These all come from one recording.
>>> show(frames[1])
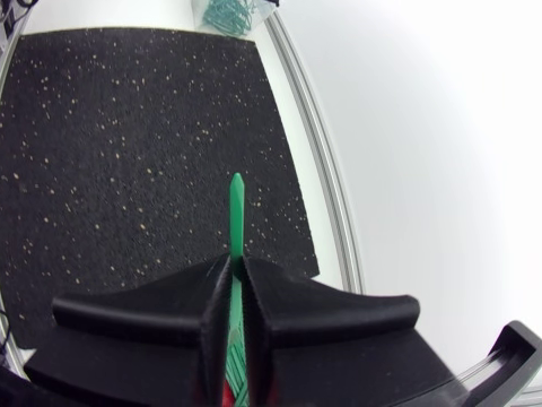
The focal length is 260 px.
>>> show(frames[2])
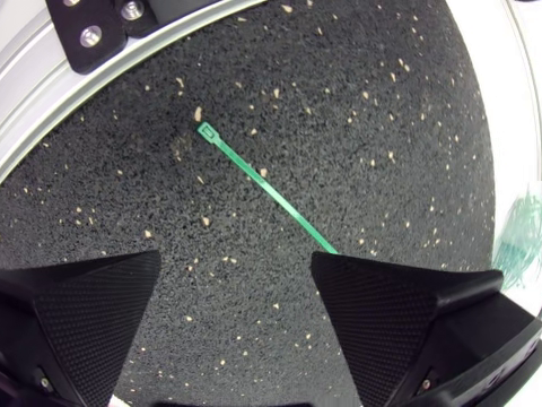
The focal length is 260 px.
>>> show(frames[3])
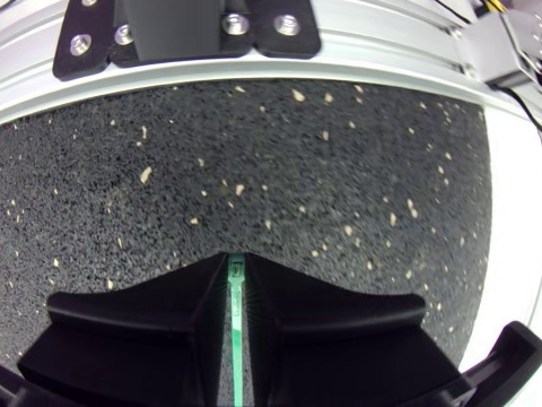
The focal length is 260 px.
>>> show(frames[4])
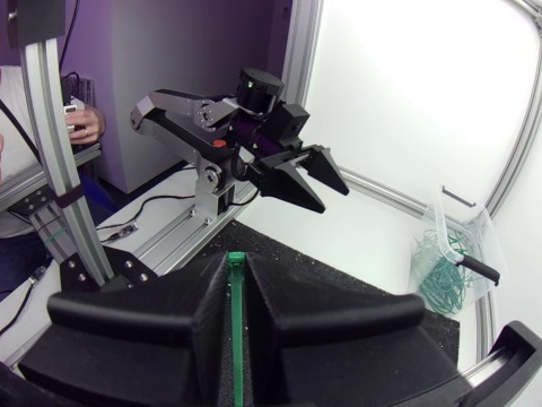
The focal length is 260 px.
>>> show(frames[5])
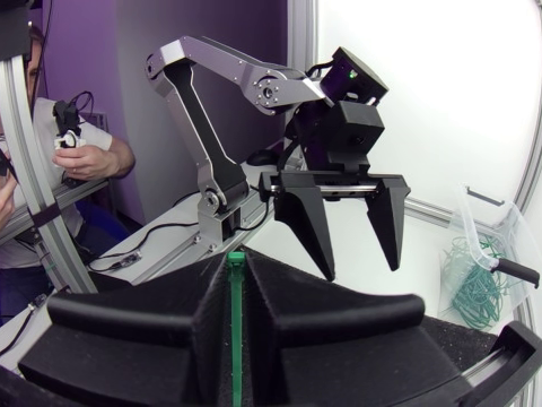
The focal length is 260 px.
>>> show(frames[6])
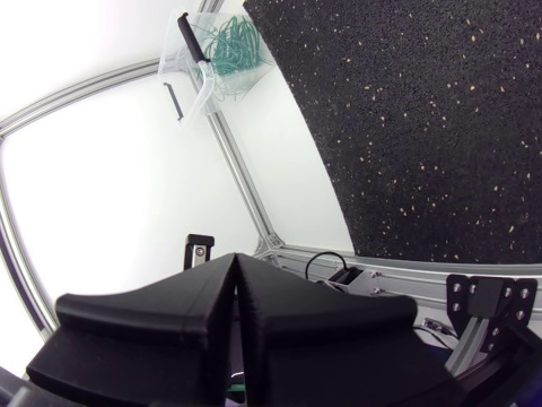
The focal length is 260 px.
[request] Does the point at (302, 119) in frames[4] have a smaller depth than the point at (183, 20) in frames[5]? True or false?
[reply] True
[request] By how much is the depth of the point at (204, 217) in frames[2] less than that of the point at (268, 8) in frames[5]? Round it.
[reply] 68 in
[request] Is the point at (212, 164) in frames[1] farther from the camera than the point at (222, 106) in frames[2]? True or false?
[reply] True
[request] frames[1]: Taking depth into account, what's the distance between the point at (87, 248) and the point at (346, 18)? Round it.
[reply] 28 in
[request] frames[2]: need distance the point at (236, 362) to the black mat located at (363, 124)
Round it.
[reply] 10 in
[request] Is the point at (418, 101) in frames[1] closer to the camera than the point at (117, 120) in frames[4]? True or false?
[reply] True
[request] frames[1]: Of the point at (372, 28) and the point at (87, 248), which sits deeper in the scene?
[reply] The point at (372, 28)
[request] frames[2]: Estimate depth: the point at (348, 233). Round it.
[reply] 8 in
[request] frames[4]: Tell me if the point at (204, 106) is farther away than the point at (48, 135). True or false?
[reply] True
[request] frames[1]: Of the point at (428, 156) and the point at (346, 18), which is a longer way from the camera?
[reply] The point at (346, 18)
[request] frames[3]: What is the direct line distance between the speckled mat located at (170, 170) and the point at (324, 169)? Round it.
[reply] 4 in
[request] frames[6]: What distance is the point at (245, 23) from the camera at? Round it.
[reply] 17 in
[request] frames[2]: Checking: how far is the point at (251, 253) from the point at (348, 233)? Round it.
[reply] 3 in
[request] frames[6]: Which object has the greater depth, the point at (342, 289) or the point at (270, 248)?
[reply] The point at (270, 248)
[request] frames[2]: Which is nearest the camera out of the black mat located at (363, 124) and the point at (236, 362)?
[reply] The black mat located at (363, 124)
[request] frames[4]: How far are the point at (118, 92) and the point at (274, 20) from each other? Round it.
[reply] 81 in
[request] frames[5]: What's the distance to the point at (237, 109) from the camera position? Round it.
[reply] 80 in
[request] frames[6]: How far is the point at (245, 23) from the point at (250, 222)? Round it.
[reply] 23 in
